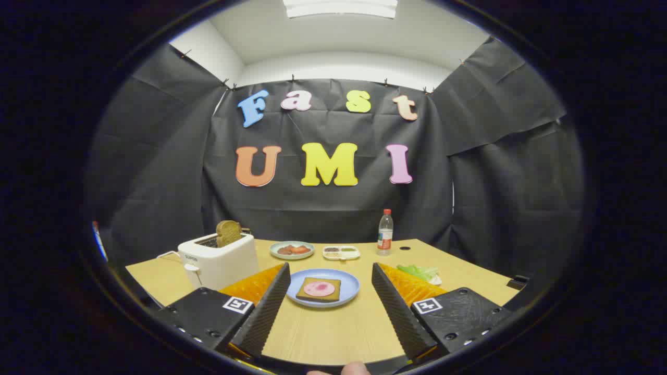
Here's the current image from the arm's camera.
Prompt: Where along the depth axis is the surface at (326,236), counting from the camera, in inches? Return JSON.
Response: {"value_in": 39.5}

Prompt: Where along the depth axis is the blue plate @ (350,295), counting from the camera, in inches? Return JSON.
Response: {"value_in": 13.3}

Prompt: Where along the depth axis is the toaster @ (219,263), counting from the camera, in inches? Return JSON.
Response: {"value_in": 8.8}

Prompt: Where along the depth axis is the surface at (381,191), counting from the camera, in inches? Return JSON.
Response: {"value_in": 42.1}

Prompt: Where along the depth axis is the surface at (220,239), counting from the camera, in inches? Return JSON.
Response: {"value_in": 12.4}

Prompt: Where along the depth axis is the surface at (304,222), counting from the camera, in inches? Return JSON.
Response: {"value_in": 39.2}

